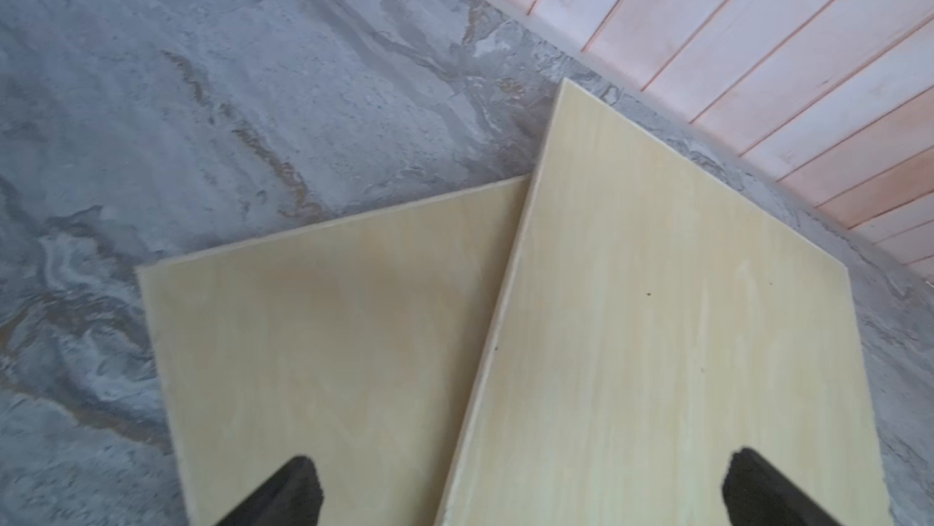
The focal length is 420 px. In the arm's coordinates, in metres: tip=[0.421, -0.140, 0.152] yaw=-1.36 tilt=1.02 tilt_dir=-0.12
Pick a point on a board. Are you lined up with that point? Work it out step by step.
Board: pixel (673, 344)
Where the gripper would land if lowered vertically: (414, 463)
Error right in the picture ≈ 0.134 m
Error up in the picture ≈ 0.055 m
Picture right, in the arm's axes = (cos(yaw), sin(yaw)) = (cos(-1.36), sin(-1.36)) = (0.209, -0.978)
Picture up, in the arm's axes = (-sin(yaw), cos(yaw)) = (0.978, 0.209)
Move = error right * picture right + error up * picture up = 0.134 * (0.209, -0.978) + 0.055 * (0.978, 0.209) = (0.082, -0.120) m
New position = tip + move = (0.421, -0.140) + (0.082, -0.120) = (0.503, -0.260) m
Length of the move = sqrt(0.082^2 + (-0.120)^2) = 0.145 m
Lined up (within 0.02 m)? 0.145 >= 0.02, so no
